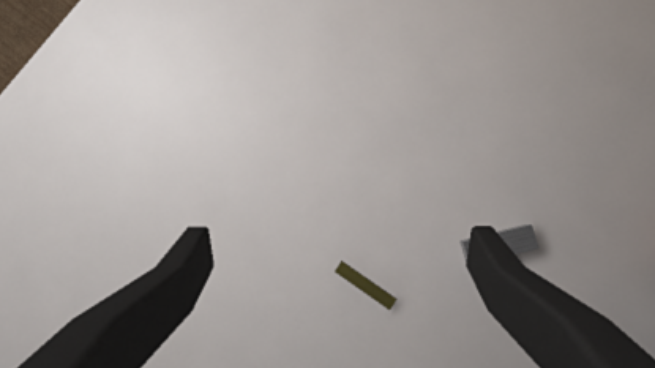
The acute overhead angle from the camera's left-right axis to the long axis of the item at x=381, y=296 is 34 deg.
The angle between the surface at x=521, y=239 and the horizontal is 0 deg.
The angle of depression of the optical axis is 83 deg.
